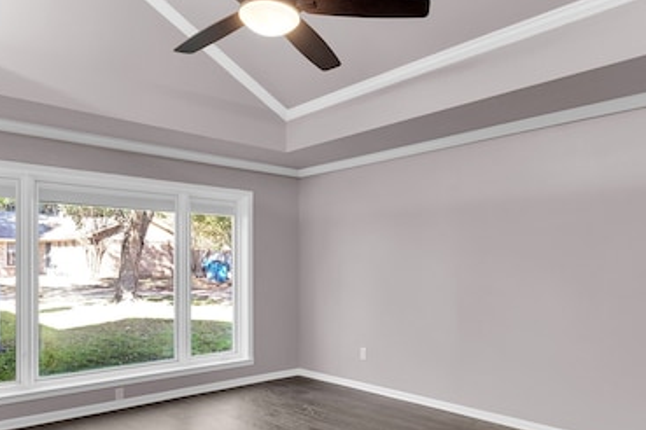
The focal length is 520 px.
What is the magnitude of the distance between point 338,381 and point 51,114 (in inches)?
145

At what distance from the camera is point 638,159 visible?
11.6 ft

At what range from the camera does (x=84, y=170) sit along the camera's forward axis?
4.67 m

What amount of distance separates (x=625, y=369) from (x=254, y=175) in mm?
4051

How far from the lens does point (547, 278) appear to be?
3926 millimetres

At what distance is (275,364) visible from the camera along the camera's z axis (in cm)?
582

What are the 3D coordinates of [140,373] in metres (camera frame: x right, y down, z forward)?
(-1.71, 1.51, 4.88)

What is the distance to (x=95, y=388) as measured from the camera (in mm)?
4558

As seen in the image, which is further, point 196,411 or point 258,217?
point 258,217

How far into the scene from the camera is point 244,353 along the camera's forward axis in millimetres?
5651

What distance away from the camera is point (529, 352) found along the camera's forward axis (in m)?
3.96

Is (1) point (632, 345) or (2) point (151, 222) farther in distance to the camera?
(2) point (151, 222)

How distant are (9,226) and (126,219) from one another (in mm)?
968

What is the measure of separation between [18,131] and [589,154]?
4.43m

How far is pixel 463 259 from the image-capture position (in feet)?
14.8

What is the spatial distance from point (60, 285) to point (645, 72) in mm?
4718

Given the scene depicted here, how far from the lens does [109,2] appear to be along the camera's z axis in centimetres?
384

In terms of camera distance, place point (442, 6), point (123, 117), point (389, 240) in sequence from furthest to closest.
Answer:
1. point (389, 240)
2. point (123, 117)
3. point (442, 6)

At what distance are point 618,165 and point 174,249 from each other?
4.05 meters

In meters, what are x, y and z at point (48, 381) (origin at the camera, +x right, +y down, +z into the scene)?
(-2.32, 1.43, 4.41)

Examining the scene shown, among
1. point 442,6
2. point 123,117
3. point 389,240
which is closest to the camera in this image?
point 442,6

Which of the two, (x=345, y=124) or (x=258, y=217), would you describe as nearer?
(x=345, y=124)

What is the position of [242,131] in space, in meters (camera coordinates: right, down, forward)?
(-0.73, -0.75, 4.88)
